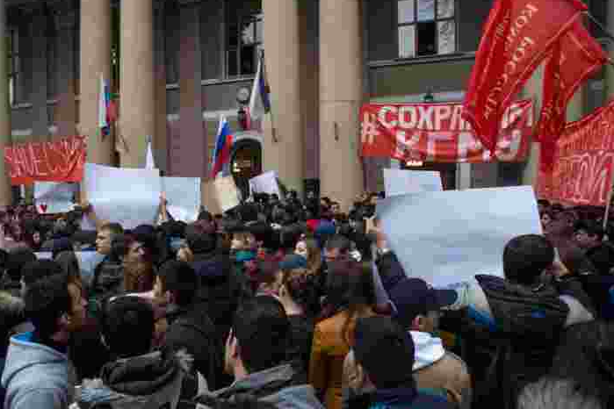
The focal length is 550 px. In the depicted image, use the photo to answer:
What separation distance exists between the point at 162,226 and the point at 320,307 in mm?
2775

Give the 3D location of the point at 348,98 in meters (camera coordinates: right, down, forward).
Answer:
(0.85, -2.25, 11.82)

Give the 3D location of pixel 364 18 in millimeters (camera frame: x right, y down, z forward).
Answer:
(1680, -5494, 16542)

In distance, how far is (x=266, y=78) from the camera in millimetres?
12282

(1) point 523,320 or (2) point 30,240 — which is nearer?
(1) point 523,320

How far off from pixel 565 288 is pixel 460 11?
14.2m

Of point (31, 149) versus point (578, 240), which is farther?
point (31, 149)

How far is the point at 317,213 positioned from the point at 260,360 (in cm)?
775

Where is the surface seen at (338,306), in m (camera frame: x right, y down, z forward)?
(0.17, 0.57, 3.08)

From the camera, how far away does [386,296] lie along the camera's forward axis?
10.4 ft

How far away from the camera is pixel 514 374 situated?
2.48m

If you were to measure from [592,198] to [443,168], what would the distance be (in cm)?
1119

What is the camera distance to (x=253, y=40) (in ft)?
60.0

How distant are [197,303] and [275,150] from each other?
29.0 ft

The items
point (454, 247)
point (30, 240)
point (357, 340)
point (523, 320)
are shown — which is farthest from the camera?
point (30, 240)

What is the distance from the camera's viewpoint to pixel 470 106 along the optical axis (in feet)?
18.5

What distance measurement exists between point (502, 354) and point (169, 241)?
12.5 ft

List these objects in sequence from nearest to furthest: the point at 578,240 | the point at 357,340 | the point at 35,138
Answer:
the point at 357,340, the point at 578,240, the point at 35,138

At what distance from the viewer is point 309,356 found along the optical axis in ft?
10.6

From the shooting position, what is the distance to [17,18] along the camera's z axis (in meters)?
22.3

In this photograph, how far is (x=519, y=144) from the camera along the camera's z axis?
10.3 metres

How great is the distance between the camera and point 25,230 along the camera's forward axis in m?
7.60

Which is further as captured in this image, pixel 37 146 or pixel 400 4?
pixel 400 4
